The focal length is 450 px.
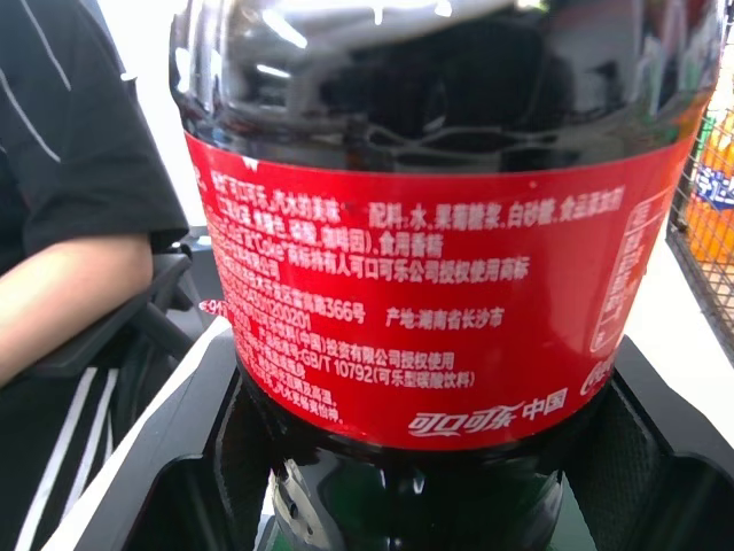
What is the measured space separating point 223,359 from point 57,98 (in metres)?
0.441

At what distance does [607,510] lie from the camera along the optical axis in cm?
6.7

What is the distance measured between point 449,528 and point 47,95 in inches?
18.80

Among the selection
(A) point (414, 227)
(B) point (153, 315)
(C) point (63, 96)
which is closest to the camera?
(A) point (414, 227)

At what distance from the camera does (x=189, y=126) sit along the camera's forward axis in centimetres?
5.6

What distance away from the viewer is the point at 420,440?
0.178 feet

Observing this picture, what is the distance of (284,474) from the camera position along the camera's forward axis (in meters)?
0.069

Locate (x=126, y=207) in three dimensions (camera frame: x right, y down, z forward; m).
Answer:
(-0.229, -0.068, 0.431)

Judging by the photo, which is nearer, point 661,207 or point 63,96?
point 661,207

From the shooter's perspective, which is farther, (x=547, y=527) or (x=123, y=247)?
(x=123, y=247)

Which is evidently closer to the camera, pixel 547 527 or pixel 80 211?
pixel 547 527

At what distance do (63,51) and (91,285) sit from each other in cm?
20.8

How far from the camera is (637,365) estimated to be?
0.068m

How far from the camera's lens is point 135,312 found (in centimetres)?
48.4

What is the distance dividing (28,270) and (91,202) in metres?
0.078

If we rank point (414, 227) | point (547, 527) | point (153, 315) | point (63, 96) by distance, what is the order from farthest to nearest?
point (153, 315) → point (63, 96) → point (547, 527) → point (414, 227)

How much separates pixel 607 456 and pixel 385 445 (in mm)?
36

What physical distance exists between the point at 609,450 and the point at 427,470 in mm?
30

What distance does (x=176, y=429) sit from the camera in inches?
2.38

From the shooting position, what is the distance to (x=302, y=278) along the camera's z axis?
50mm

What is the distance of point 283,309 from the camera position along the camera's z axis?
5.2 cm

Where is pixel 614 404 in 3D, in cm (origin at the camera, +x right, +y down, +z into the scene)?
(3.6, 1.8, 6.5)

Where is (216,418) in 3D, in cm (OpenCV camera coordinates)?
(-2.0, 1.9, 6.1)
